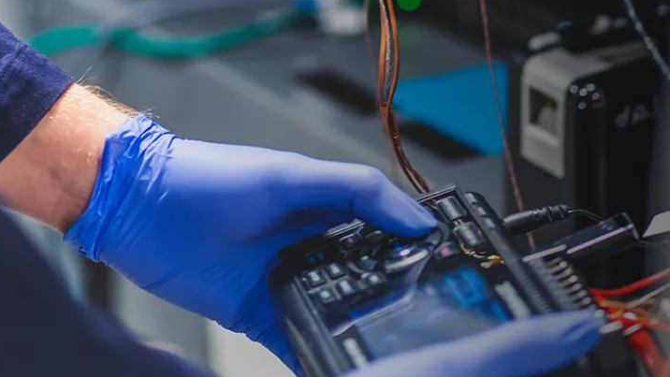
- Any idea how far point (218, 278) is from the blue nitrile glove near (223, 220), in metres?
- It comes to 0.034 metres.
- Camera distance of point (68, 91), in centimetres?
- It's about 94.6 centimetres away.
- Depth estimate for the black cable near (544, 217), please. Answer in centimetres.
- That's 84.4 centimetres.
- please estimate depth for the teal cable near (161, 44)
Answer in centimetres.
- Around 134.4 centimetres.
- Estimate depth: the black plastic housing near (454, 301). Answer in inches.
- 30.8 inches from the camera.
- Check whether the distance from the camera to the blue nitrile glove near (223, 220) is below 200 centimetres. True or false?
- True
